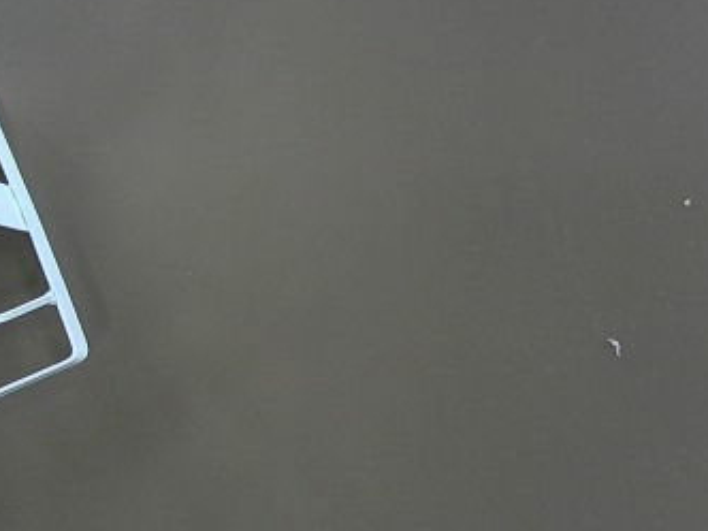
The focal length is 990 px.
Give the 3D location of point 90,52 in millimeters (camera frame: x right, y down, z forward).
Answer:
(-110, -89, 410)

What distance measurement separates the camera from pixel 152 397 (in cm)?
39.9

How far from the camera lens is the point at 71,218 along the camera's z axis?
1.332 feet

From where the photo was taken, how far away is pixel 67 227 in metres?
0.406

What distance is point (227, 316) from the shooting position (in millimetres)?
399

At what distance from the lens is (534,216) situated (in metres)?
0.393

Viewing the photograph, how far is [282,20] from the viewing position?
0.405 meters

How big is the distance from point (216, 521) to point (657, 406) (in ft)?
0.582

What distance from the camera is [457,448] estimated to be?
0.390 m

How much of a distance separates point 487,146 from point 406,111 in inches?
1.40

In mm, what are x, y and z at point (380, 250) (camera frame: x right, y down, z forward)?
(11, -6, 397)

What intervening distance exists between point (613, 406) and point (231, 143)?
0.184 meters

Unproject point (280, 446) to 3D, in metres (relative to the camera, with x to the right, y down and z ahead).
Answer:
(-0.029, 0.071, 0.394)

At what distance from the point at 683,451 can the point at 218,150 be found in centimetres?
21.8

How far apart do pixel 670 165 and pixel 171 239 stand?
20.2 centimetres

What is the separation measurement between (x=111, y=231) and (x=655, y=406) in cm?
22.6

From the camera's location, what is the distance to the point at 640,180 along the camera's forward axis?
0.391 metres

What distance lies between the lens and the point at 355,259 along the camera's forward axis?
397 mm
